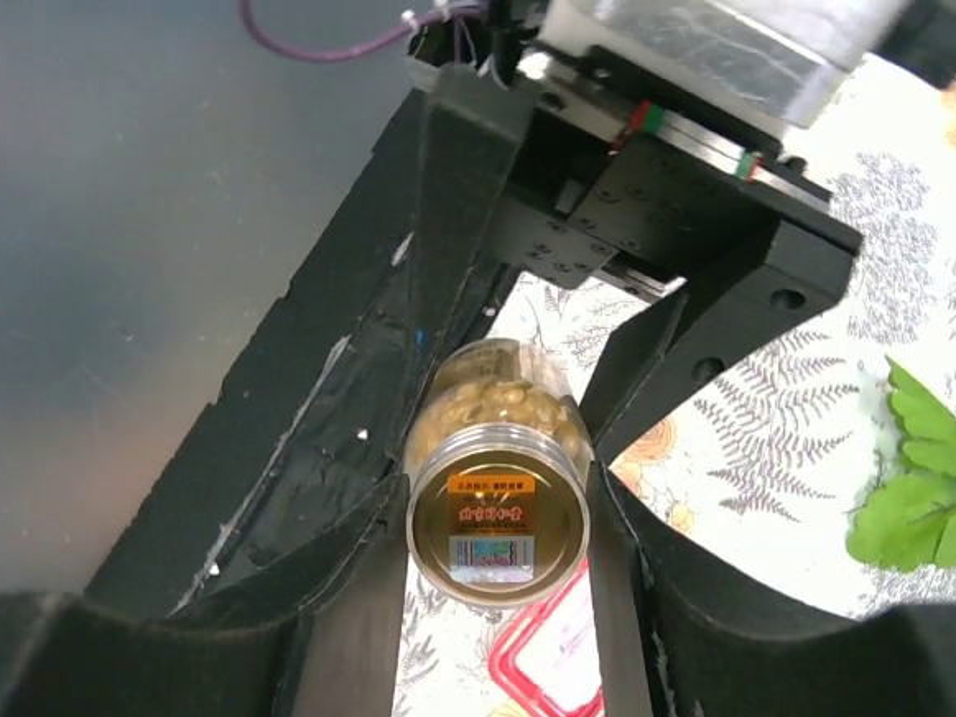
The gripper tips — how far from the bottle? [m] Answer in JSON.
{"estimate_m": 0.018}
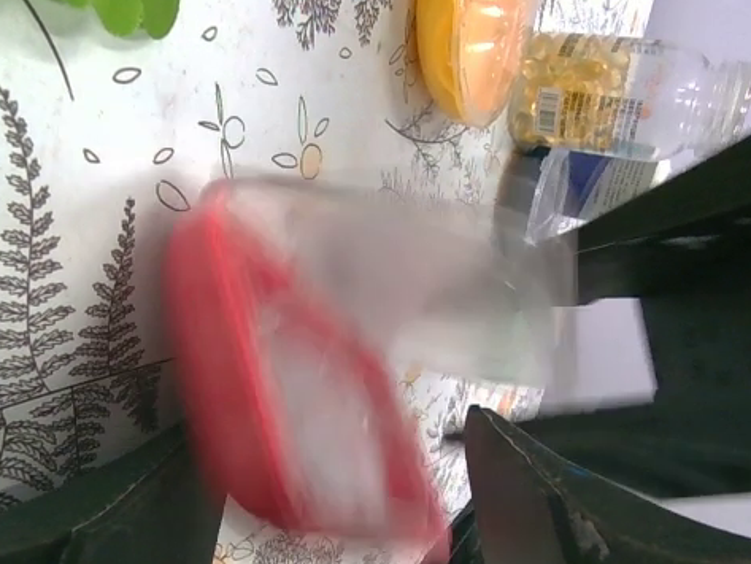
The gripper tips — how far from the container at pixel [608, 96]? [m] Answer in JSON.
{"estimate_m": 0.205}
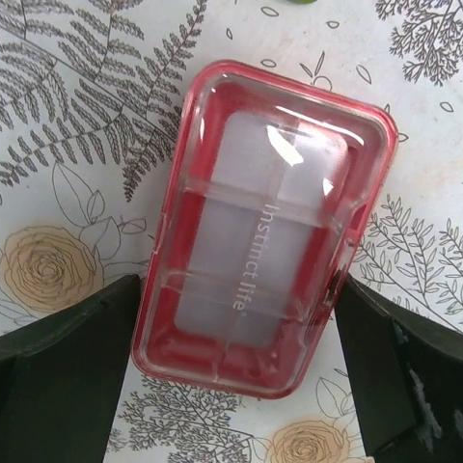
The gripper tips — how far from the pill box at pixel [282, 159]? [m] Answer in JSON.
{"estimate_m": 0.052}
